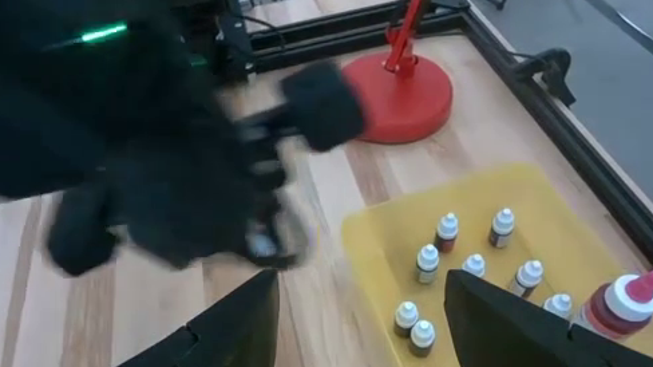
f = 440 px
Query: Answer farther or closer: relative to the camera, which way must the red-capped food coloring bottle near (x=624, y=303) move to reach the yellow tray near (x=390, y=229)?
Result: Farther
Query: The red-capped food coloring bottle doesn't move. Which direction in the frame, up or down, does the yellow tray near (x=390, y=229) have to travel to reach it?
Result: Down
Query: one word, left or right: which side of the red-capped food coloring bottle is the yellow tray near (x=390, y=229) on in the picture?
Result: Left
